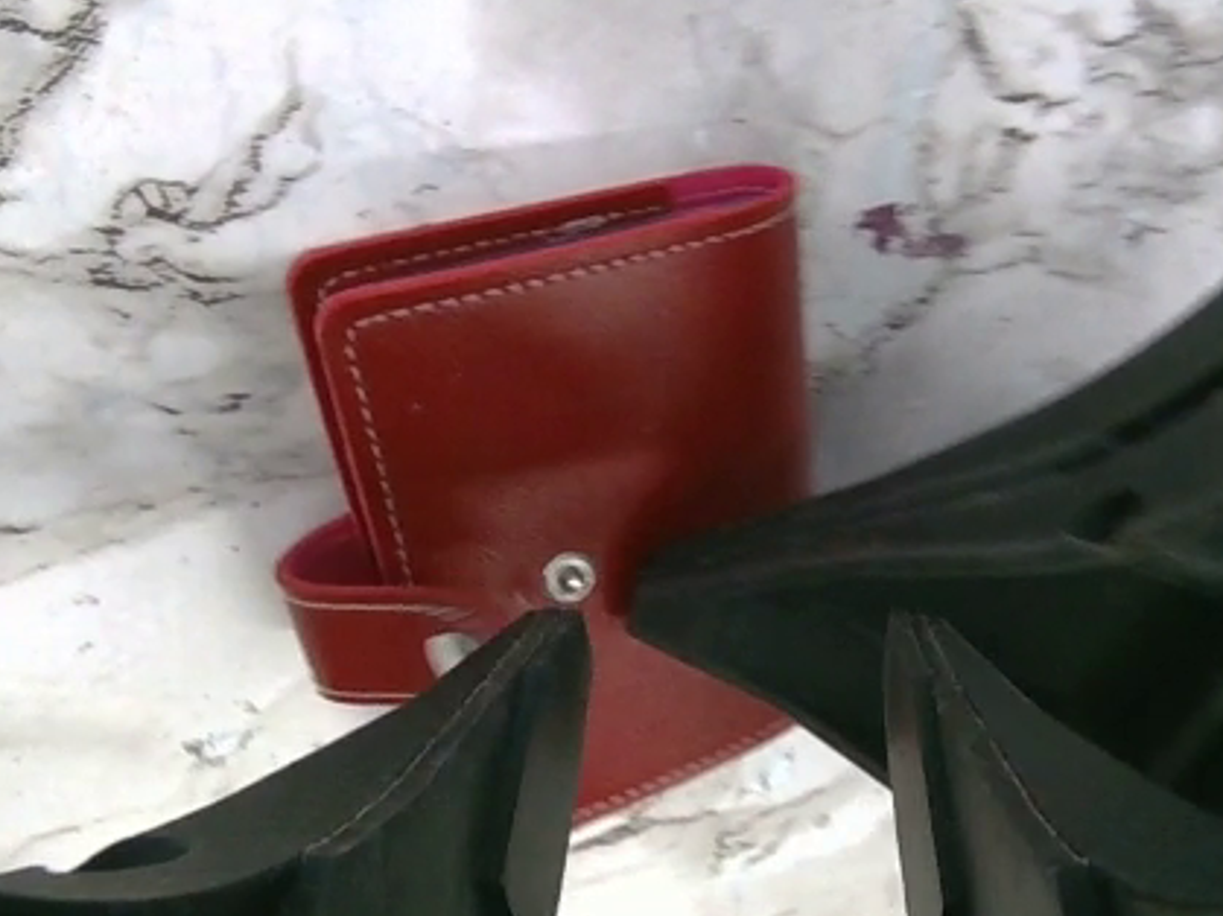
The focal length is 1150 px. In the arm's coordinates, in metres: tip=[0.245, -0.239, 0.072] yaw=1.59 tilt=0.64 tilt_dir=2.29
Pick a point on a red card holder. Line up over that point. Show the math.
Red card holder: pixel (564, 386)
Where the gripper would land: (574, 468)
Error right in the image ~ -0.009 m
Error up in the image ~ 0.024 m
Image right, in the arm's axes = (cos(yaw), sin(yaw)) = (cos(1.59), sin(1.59)) = (-0.019, 1.000)
Image up, in the arm's axes = (-sin(yaw), cos(yaw)) = (-1.000, -0.019)
Move = error right * image right + error up * image up = -0.009 * (-0.019, 1.000) + 0.024 * (-1.000, -0.019) = (-0.024, -0.009) m
Goal = tip + move = (0.245, -0.239) + (-0.024, -0.009) = (0.221, -0.248) m
Distance to move = sqrt((-0.024)**2 + (-0.009)**2) = 0.026 m
Lined up to begin with (within 0.02 m)? 0.026 >= 0.02, so no
